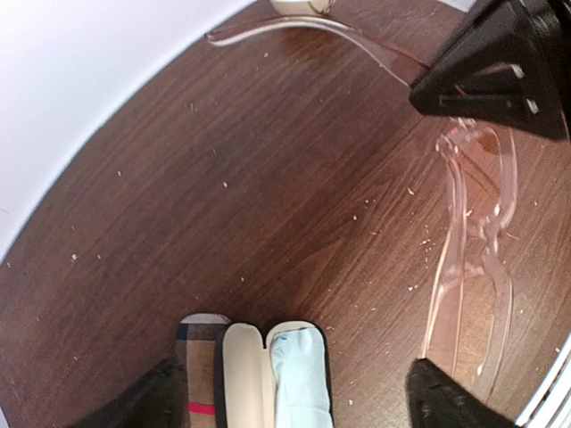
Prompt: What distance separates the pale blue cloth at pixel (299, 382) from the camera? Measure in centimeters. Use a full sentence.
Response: The camera is separated from the pale blue cloth at pixel (299, 382) by 24.7 cm.

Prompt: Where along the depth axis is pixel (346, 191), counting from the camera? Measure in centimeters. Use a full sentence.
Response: From the viewpoint of this photo, pixel (346, 191) is 31.3 cm away.

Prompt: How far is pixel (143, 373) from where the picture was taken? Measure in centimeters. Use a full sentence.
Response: Pixel (143, 373) lies at roughly 28.2 cm from the camera.

